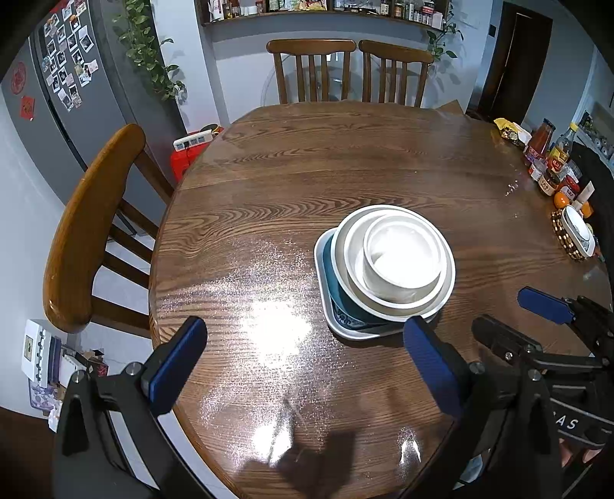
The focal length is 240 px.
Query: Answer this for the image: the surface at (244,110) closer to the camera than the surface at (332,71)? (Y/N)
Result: N
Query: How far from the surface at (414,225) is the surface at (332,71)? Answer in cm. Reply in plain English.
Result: Somewhere around 125.9 centimetres.
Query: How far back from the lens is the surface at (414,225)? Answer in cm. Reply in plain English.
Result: The depth is 23.9 centimetres.
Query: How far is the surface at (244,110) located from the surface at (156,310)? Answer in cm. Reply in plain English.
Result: I get 141.4 centimetres.
